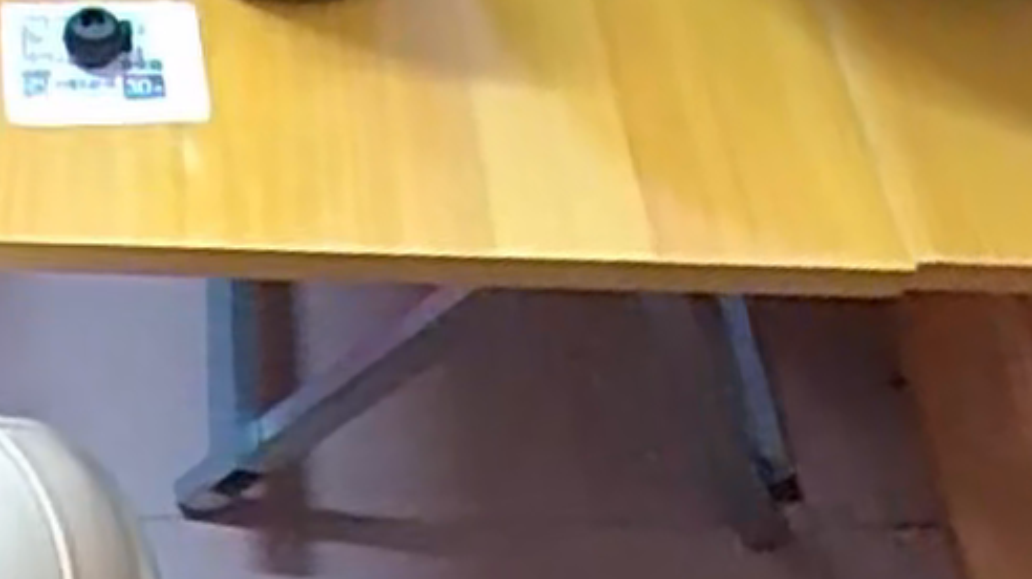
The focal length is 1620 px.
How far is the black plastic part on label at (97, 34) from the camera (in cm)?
48.3
